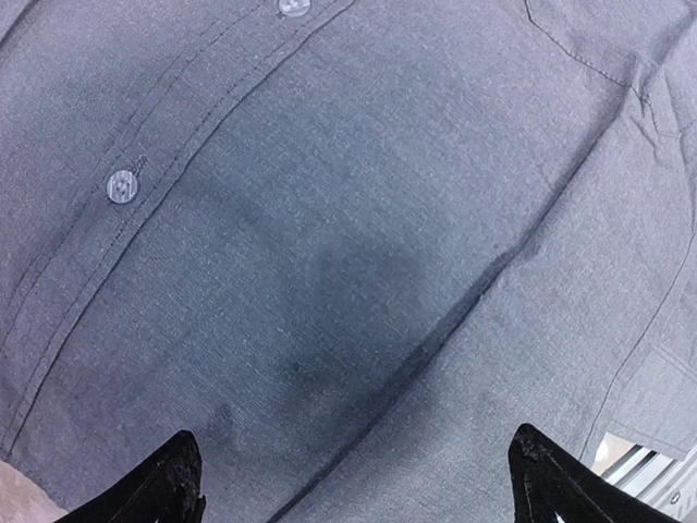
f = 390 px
(1) What's the depth of the spot at (x=488, y=163) in this frame?
Solution: 13.2 centimeters, roughly.
(2) What's the depth of the spot at (x=237, y=24) in this frame?
Solution: 11.9 centimeters, roughly.
(3) What's the depth of the spot at (x=396, y=448) in this frame?
Solution: 13.3 centimeters, roughly.
(4) What's the depth of the spot at (x=613, y=427) in this frame?
Solution: 14.8 centimeters, roughly.
(5) What's the depth of the spot at (x=70, y=178) in this frame?
Solution: 11.4 centimeters, roughly.
(6) What's the depth of the spot at (x=248, y=292) in this frame?
Solution: 12.4 centimeters, roughly.
(7) Camera-to-spot at (x=639, y=177) range?
Solution: Estimated at 14.0 centimeters.
